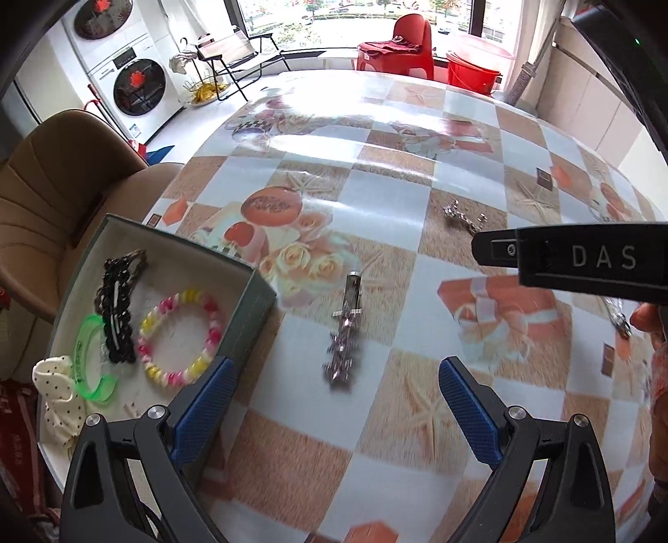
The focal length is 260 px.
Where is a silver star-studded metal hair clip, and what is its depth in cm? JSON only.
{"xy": [337, 370], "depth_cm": 13.6}
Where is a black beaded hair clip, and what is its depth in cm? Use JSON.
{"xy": [119, 281], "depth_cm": 14.2}
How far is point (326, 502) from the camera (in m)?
0.107
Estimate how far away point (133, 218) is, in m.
0.394
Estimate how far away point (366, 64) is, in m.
1.196
